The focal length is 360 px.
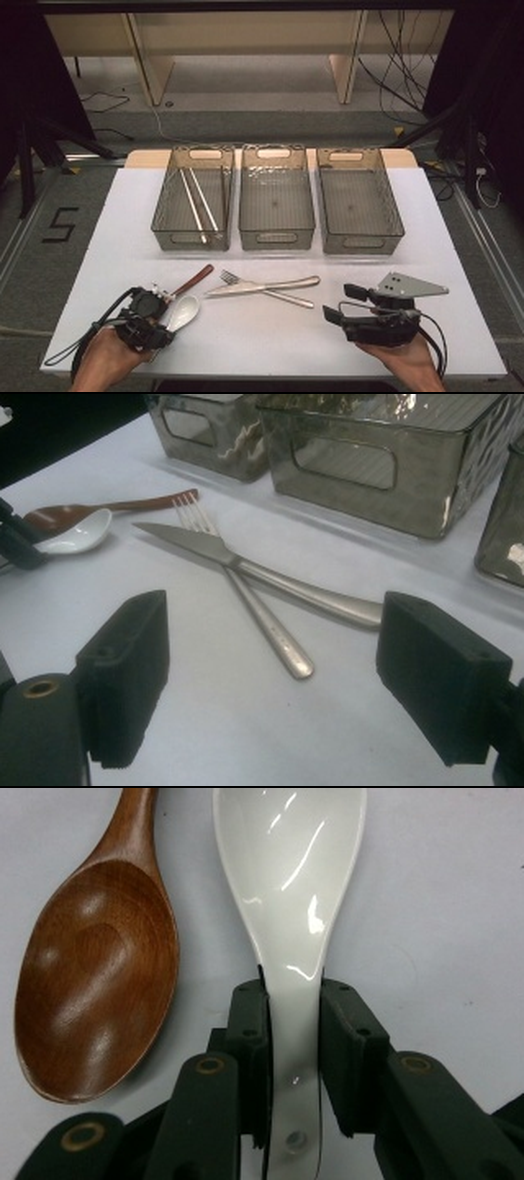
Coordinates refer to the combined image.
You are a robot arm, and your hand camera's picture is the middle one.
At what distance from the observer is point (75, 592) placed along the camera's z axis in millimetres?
285

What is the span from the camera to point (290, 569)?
10.16 inches

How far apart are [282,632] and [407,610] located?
13.3 centimetres

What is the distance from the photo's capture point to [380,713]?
178 millimetres

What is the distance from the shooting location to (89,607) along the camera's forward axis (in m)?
0.270

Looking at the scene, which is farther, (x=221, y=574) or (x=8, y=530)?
(x=8, y=530)

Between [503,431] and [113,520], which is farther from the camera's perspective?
[113,520]

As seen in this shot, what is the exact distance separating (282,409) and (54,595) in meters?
0.230

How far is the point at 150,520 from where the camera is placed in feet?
1.105

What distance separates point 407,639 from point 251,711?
0.398 ft

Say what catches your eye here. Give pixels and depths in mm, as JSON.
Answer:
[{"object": "fork", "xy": [268, 625], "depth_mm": 223}]

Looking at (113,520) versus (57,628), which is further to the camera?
(113,520)

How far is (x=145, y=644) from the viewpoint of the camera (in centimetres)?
7.8

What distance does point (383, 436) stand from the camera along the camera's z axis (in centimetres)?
21.8

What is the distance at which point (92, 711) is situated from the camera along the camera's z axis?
6.6cm

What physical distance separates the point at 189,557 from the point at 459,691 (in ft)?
0.792

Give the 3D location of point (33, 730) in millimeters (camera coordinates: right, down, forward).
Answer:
(-35, 21, 53)

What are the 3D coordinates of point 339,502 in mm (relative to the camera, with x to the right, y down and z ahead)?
(59, -67, 279)
